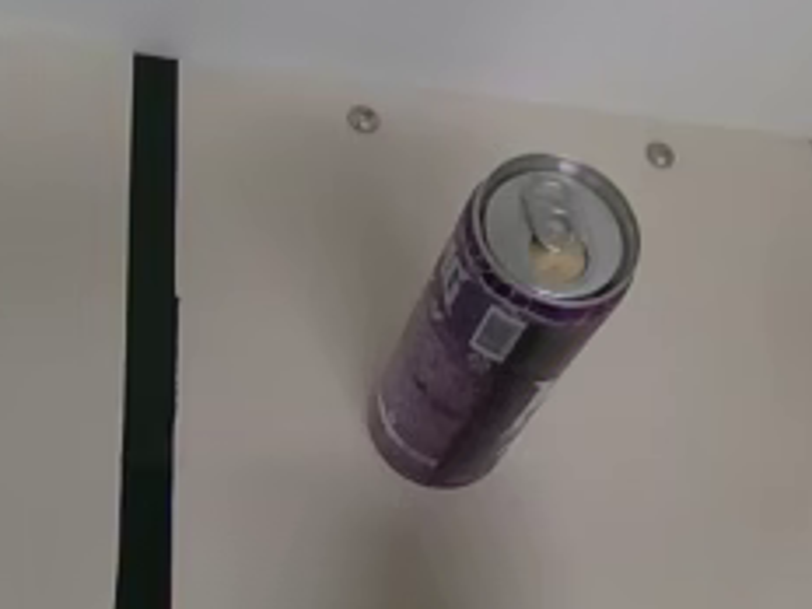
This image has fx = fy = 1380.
Can I get the width of the can near (x=540, y=257) in cm? Number only. 5.1
